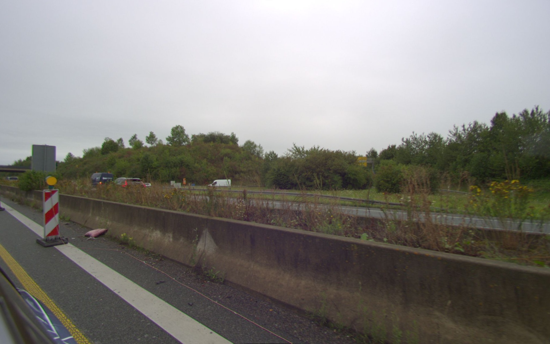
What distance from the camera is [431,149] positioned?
63.9 meters

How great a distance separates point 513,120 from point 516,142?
13.8 feet

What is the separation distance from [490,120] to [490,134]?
8.53 ft

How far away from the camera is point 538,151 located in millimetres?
38810

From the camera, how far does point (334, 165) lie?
39.9 meters

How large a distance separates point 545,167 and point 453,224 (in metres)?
41.1

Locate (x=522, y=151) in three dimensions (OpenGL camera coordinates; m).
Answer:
(37.29, 2.85, -42.26)

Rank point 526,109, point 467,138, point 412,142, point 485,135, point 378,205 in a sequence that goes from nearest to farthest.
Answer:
point 378,205
point 526,109
point 485,135
point 467,138
point 412,142

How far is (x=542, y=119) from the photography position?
3965cm

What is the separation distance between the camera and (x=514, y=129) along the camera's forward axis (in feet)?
144

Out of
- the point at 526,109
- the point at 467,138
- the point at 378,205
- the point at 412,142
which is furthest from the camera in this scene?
the point at 412,142

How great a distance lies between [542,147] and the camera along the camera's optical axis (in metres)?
38.5

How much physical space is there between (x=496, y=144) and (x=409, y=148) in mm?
27506

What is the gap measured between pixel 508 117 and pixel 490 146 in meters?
4.62

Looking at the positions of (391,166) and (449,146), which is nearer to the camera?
(391,166)

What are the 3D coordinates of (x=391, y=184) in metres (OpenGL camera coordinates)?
(14.21, -1.55, -33.68)

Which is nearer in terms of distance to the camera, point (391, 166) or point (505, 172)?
point (391, 166)

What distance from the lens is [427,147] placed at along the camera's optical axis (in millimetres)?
68038

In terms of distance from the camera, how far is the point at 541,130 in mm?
39132

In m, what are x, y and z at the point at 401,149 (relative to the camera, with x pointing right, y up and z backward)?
(34.16, 5.46, -74.68)

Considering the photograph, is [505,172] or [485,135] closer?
[505,172]

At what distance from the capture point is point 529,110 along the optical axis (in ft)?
132

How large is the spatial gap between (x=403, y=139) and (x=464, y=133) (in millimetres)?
20264
